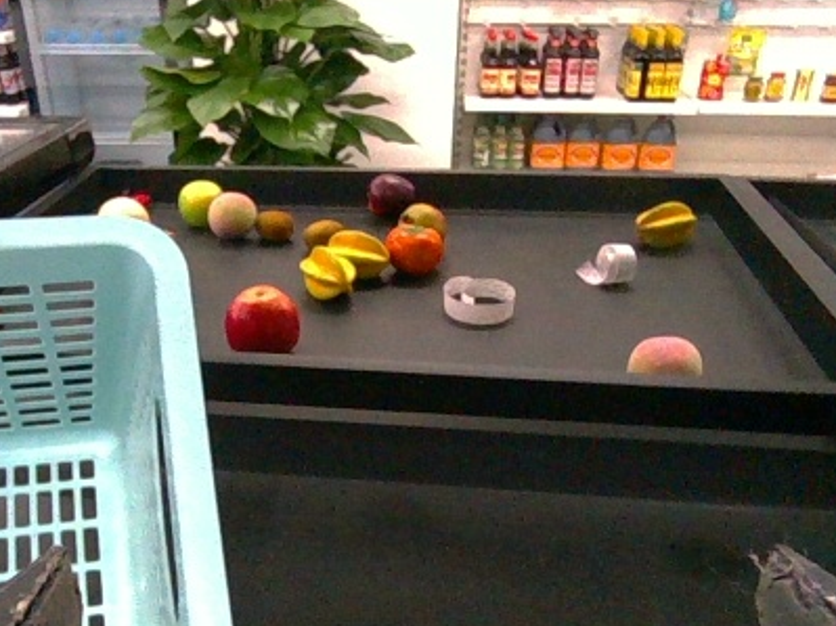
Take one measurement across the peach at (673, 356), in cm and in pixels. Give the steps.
Real span ≈ 7.8 cm
Edge pixels: (629, 356), (700, 356)
Span in pixels = 700 − 629 = 71 px
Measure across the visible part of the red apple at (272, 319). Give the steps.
Real span ≈ 9.5 cm
Edge pixels: (225, 319), (300, 319)
Span in pixels = 300 − 225 = 75 px
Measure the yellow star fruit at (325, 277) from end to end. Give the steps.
Real span ≈ 7.3 cm
Edge pixels: (309, 294), (344, 258)
Span in pixels = √((344 − 309)² + (294 − 258)²) = 50 px
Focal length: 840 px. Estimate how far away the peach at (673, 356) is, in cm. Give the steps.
Depth = focal length × real span / span in pixels = 840 × 7.8 / 71 = 92.3 cm
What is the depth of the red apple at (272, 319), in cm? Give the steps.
Depth = focal length × real span / span in pixels = 840 × 9.5 / 75 = 106.4 cm
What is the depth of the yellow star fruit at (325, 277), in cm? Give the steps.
Depth = focal length × real span / span in pixels = 840 × 7.3 / 50 = 122.6 cm
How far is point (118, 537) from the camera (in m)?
0.511
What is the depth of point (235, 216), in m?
1.385
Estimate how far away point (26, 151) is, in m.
1.406
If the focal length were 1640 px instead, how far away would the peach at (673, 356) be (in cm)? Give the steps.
Depth = focal length × real span / span in pixels = 1640 × 7.8 / 71 = 180.2 cm
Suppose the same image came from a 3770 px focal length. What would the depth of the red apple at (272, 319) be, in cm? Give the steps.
Depth = focal length × real span / span in pixels = 3770 × 9.5 / 75 = 477.5 cm
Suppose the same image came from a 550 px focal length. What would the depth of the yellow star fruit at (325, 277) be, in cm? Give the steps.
Depth = focal length × real span / span in pixels = 550 × 7.3 / 50 = 80.3 cm
